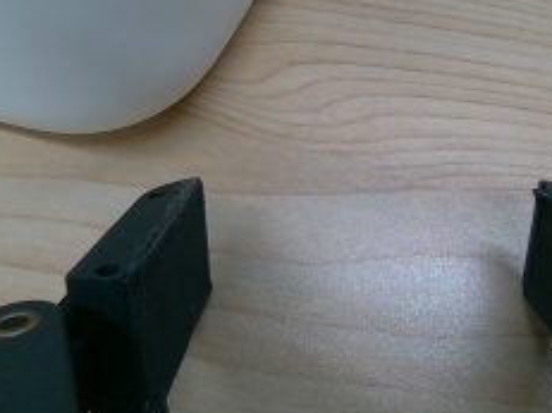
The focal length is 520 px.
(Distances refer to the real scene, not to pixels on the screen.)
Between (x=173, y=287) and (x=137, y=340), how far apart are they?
0.039ft

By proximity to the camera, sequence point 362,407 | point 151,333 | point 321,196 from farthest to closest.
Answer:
point 321,196
point 362,407
point 151,333

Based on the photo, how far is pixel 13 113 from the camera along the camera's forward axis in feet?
0.38

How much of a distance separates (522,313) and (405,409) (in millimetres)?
31

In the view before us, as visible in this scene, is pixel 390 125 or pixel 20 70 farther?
pixel 390 125

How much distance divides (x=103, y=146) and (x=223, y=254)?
0.04 metres

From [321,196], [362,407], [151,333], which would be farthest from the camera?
[321,196]

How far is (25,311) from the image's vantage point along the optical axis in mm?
68

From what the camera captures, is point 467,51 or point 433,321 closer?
point 433,321

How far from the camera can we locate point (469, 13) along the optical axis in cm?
13.9

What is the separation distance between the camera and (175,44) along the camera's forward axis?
0.350 ft

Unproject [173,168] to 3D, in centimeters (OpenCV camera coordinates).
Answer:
(-2.3, -0.9, 12.2)

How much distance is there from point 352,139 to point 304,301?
0.04 metres

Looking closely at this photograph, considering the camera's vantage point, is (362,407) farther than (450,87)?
No

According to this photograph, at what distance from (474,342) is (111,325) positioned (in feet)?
0.22

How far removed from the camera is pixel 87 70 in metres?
0.10

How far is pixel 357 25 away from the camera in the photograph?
0.14 metres

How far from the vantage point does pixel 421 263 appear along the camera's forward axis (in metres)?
0.11

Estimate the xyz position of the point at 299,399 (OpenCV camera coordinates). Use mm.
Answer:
(5, 36, 96)

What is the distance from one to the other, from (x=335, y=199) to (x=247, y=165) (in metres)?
0.02

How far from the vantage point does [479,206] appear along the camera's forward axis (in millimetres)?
111

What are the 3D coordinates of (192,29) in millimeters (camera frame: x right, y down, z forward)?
(-17, -36, 108)

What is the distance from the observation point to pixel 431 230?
0.360 feet
